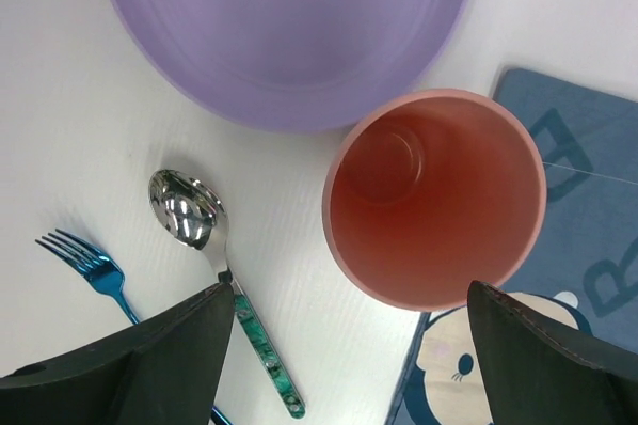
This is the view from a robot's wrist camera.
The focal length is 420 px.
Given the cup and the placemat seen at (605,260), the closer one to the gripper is the cup.
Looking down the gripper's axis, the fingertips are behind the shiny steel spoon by 92mm.
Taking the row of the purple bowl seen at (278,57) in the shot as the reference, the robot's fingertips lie below it.
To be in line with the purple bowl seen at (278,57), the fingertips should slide 44mm to the left.
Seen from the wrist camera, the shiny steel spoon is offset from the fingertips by 96mm to the left.
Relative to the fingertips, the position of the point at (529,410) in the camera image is lower.
